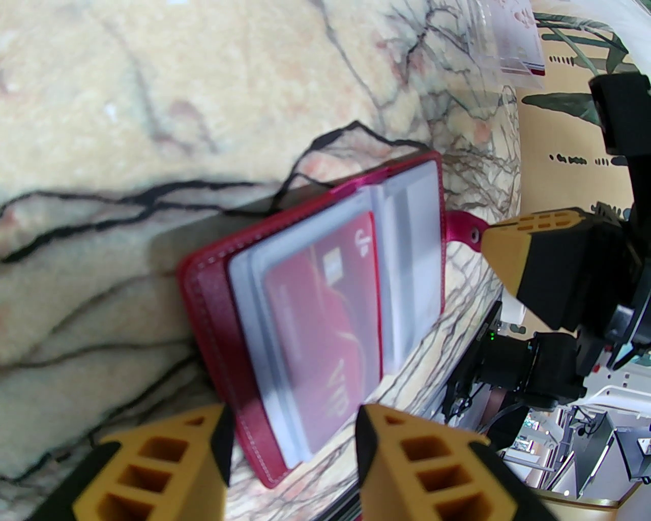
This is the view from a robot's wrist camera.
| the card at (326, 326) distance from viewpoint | 110 millimeters |
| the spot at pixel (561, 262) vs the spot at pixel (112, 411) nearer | the spot at pixel (112, 411) |
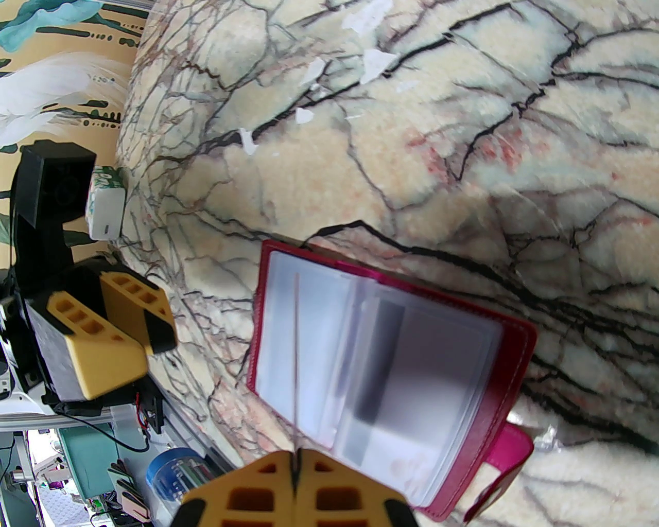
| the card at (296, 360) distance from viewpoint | 184 millimeters |
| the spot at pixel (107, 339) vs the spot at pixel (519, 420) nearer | the spot at pixel (519, 420) |
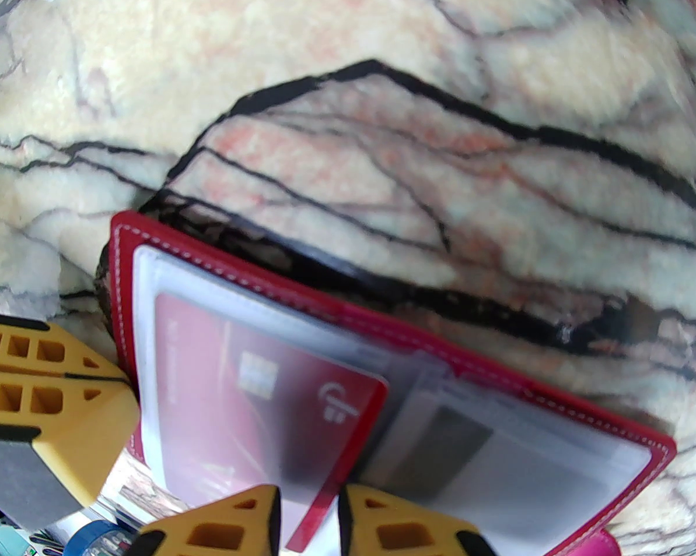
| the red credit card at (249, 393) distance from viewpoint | 83 millimeters |
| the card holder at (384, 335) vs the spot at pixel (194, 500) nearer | the card holder at (384, 335) |
